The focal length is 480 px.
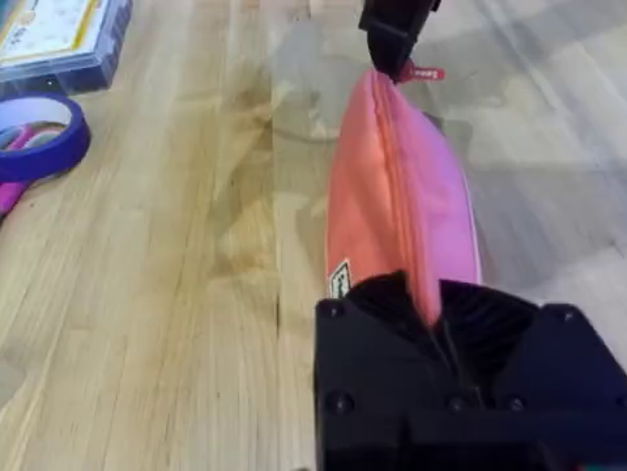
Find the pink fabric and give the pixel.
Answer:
[401, 196]

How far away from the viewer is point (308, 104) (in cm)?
42.3

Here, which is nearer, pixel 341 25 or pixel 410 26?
pixel 410 26

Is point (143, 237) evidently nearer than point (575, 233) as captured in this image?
No

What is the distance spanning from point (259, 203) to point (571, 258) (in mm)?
210

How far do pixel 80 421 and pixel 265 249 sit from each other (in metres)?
0.148

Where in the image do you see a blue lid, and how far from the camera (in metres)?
(51, 38), 0.471 metres

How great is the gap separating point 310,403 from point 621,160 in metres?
0.278

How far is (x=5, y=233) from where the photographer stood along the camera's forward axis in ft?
1.179

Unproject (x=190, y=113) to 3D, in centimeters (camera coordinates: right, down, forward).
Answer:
(-11.2, -11.1, 43.3)

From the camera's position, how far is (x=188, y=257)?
32.6 centimetres

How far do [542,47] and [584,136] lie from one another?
0.412ft

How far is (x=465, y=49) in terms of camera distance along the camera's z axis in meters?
0.451

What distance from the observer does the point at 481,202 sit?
1.085ft

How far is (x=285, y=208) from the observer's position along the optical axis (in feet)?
1.134

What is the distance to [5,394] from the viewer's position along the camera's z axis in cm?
26.9

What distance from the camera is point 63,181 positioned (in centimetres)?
39.1

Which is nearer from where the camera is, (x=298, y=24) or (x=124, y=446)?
(x=124, y=446)

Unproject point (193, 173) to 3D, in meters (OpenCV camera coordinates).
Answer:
(-0.096, -0.050, 0.380)
